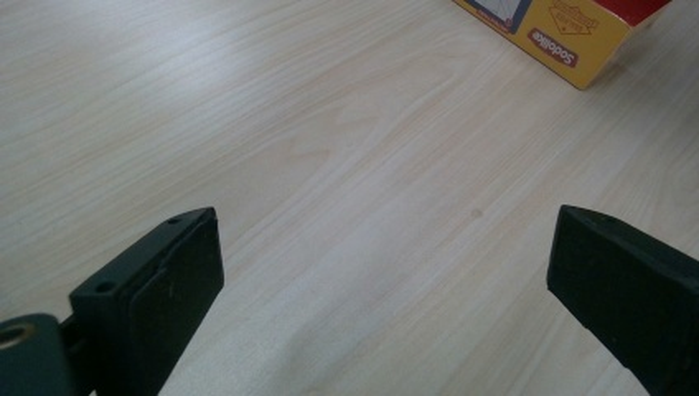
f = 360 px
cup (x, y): Not visible.
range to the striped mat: Not in the image.
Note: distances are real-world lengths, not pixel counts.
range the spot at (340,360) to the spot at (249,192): 10.0 cm.
